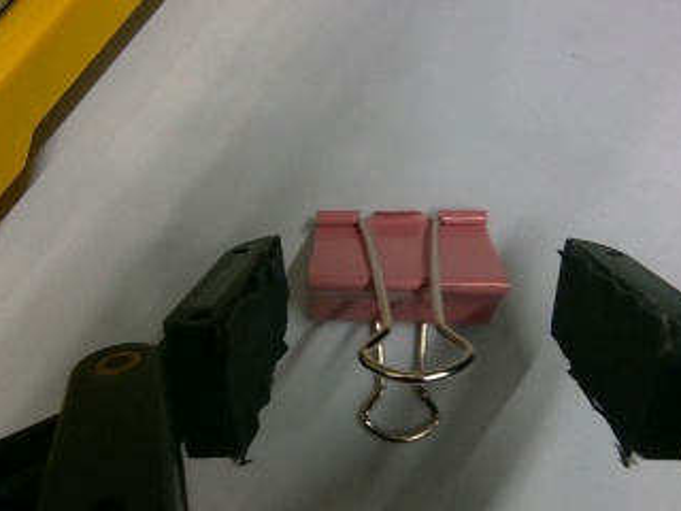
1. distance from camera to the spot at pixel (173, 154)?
4.9 in.
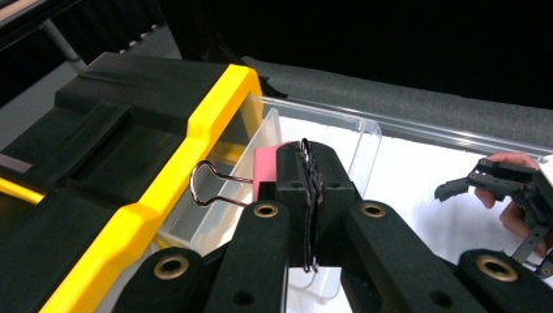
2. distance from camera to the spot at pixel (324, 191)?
3.2 in.
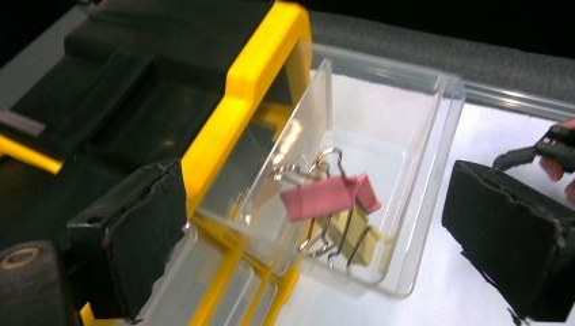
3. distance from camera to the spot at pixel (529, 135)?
17.3 in.
